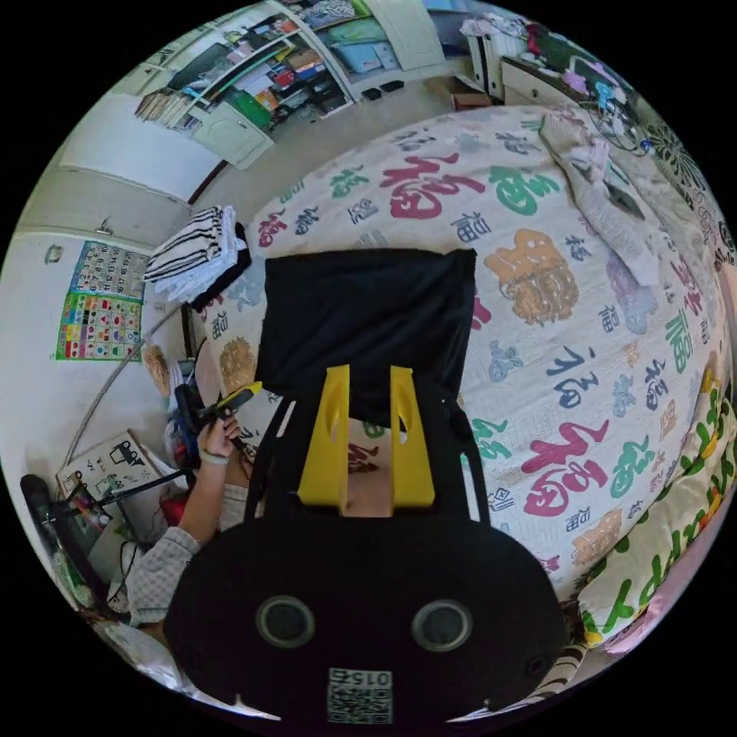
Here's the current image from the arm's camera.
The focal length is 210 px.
the spot at x=448, y=256 range from camera (millimetres): 320
depth gap the spot at x=299, y=310 vs the spot at x=504, y=379 (millimetres): 122
sensor-to-spot at x=186, y=371 distance (millimetres): 958
the spot at x=368, y=299 depth (millimetres): 383
the spot at x=400, y=493 camera range (millimetres): 60
